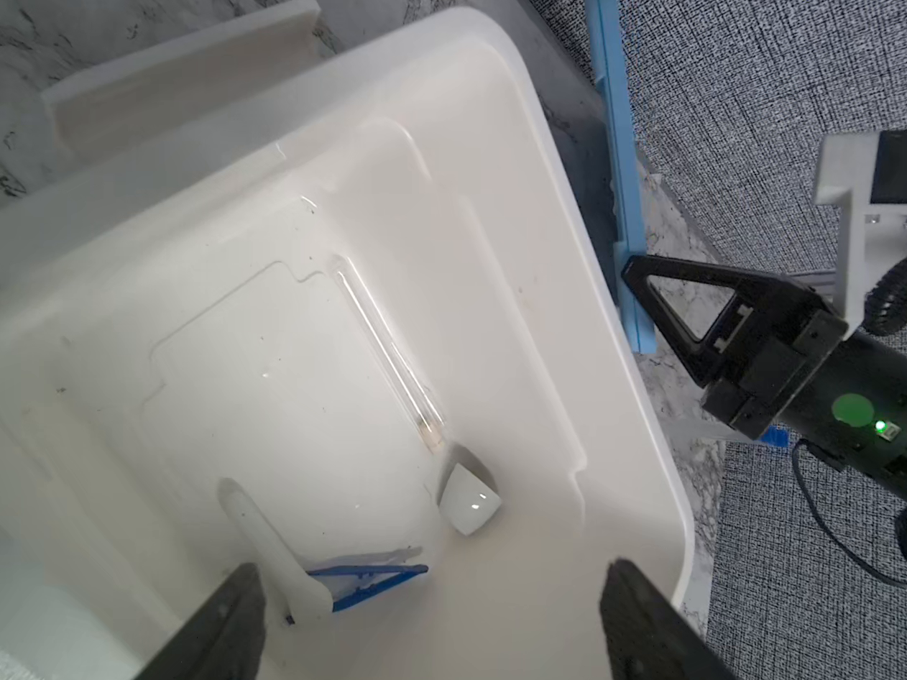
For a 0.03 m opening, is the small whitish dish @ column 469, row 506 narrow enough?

No.

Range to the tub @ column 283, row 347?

Approx. 31.4 cm.

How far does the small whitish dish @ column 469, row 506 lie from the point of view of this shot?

Approx. 37.6 cm.

